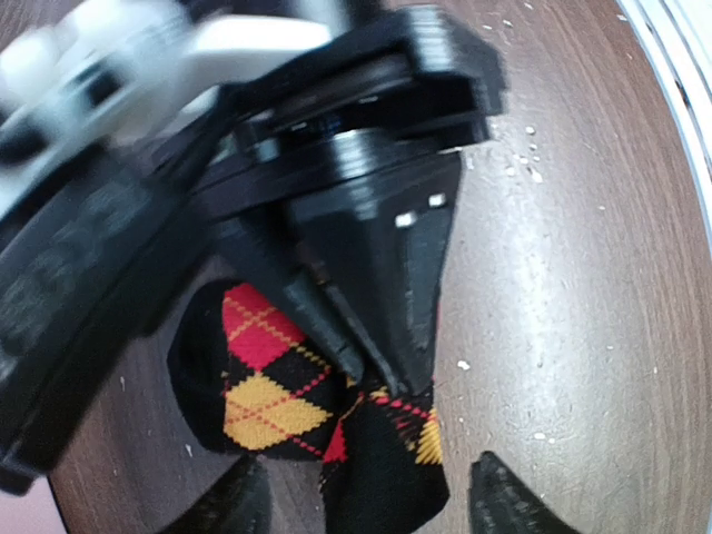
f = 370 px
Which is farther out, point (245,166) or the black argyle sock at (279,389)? The black argyle sock at (279,389).
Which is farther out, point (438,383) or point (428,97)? Point (438,383).
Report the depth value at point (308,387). Approximately 133 mm.
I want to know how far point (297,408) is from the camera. Approximately 132 mm.
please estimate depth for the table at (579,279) Approximately 148 mm.
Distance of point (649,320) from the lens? Approximately 144 mm.
